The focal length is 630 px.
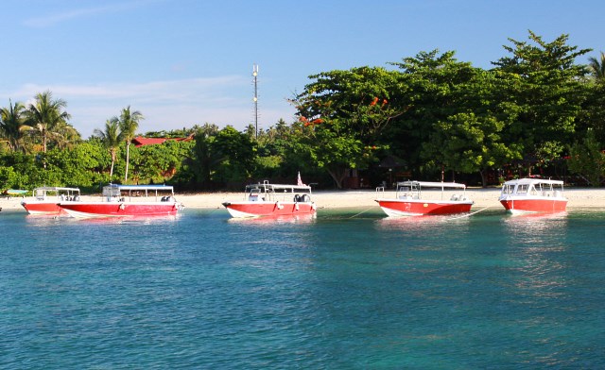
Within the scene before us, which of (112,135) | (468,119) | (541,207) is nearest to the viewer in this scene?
(541,207)

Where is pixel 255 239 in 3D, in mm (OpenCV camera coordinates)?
(-2564, 2979, 34688)

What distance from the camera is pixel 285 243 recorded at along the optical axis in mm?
32344

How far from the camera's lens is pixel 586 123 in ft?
204

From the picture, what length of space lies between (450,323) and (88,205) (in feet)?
128

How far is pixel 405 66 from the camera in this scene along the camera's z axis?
2813 inches

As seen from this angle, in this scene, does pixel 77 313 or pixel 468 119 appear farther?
pixel 468 119

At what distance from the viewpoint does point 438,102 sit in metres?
67.8

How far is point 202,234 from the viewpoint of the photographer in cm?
3766

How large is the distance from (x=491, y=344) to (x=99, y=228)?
3279 cm

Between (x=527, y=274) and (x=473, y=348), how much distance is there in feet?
31.3

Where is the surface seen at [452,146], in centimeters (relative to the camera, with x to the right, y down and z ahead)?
(1417, -362, 5988)

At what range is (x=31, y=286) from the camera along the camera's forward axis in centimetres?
2173

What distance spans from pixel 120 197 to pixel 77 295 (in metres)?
31.9

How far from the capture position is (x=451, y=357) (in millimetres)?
13469

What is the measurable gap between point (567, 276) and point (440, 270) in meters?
4.38

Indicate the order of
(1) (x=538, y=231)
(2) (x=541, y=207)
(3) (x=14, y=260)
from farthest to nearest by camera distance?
(2) (x=541, y=207) → (1) (x=538, y=231) → (3) (x=14, y=260)

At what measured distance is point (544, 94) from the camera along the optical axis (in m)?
61.2

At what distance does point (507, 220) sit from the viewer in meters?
42.5

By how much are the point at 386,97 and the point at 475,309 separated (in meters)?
52.4

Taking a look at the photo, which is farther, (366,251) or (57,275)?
(366,251)

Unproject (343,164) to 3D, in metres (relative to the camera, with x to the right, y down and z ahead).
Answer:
(4.44, -2.20, 68.38)

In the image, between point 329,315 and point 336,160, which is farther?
point 336,160
